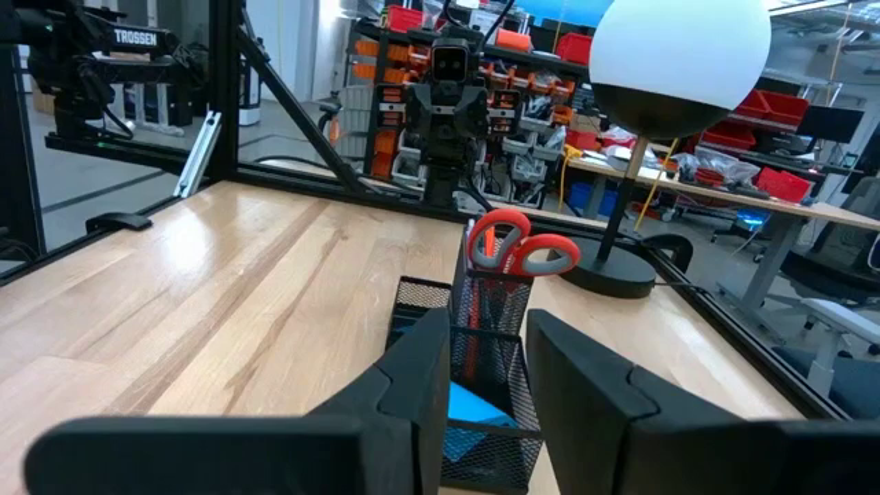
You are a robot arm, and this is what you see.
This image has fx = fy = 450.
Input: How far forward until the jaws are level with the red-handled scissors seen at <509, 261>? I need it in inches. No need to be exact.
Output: Approximately 8 in.
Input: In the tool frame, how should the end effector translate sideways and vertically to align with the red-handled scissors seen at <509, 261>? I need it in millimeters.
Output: Go 39 mm to the right and 67 mm down.
